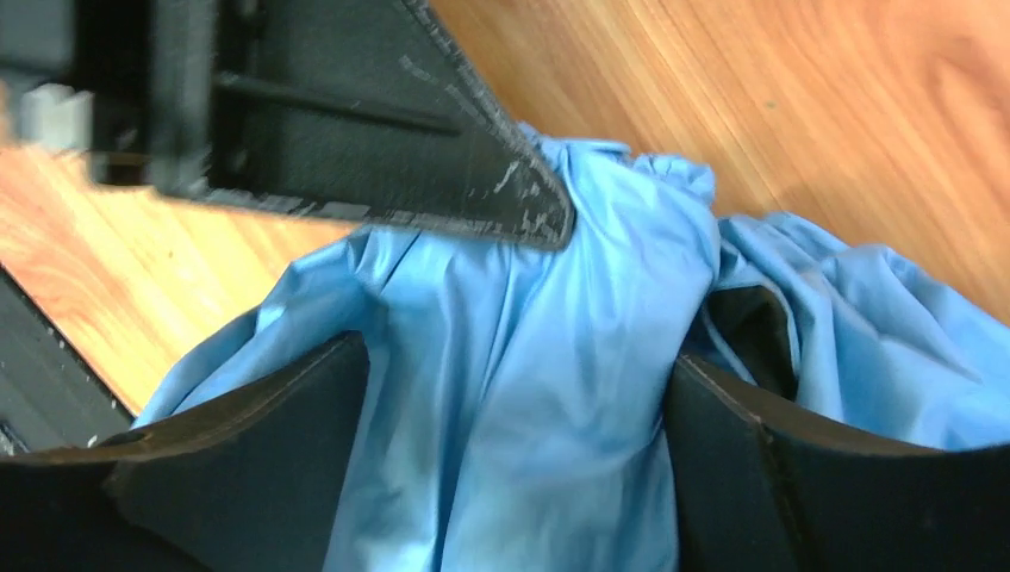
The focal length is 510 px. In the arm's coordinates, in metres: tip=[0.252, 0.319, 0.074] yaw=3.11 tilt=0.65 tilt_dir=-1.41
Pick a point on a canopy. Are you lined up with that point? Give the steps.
Canopy: at (537, 358)
Going straight down, the gripper lands at: (479, 344)
Offset right in the image ≈ 0.019 m
Offset up in the image ≈ 0.006 m (measured in the arm's xy plane; from this camera angle, the point appears below the landing spot)
Image right, in the arm's axes = (cos(yaw), sin(yaw)) = (cos(3.11), sin(3.11)) = (-1.000, 0.032)
Image up, in the arm's axes = (-sin(yaw), cos(yaw)) = (-0.032, -1.000)
Move = offset right × image right + offset up × image up = 0.019 × (-1.000, 0.032) + 0.006 × (-0.032, -1.000) = (-0.019, -0.005) m
Target = tip + move = (0.252, 0.319) + (-0.019, -0.005) = (0.233, 0.314) m
Length of the move = √((-0.019)² + (-0.005)²) = 0.01965 m
Lined up (within 0.02 m)? 0.01965 < 0.02, so yes
